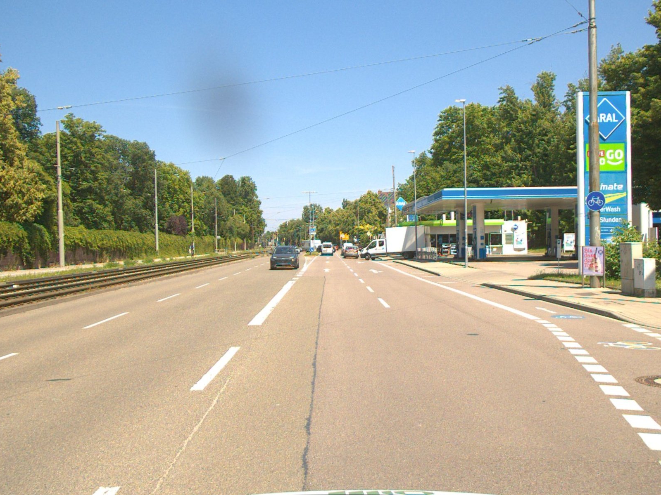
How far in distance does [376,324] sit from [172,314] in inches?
197

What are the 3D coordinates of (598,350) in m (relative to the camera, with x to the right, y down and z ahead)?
(3.93, 1.45, 9.70)

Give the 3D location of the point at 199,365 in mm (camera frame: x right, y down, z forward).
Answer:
(-1655, 1423, 8492)

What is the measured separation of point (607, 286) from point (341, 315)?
34.9 ft

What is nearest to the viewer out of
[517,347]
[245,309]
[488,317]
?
[517,347]

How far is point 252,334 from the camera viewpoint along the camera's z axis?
11296mm

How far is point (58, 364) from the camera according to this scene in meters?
8.87

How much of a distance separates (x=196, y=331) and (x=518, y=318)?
6.79 metres

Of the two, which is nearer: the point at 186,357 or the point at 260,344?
the point at 186,357

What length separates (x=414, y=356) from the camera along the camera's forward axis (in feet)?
29.9

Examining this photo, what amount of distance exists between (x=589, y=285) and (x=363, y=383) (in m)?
16.6

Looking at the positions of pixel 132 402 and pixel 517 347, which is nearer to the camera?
pixel 132 402

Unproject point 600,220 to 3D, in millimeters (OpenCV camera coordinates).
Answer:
(10292, -999, 25192)

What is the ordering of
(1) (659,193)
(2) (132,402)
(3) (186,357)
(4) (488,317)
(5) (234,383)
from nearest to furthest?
(2) (132,402)
(5) (234,383)
(3) (186,357)
(4) (488,317)
(1) (659,193)

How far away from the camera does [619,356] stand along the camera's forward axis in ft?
29.4

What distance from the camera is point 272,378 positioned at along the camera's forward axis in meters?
7.48

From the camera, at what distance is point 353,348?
9.79m

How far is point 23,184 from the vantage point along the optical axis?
149 ft

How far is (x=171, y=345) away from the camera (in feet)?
34.0

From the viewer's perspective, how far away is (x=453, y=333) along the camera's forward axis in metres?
11.6

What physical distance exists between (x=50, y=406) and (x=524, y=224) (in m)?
76.5

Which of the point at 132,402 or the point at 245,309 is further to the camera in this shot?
the point at 245,309

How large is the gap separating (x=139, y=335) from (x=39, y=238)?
4009cm
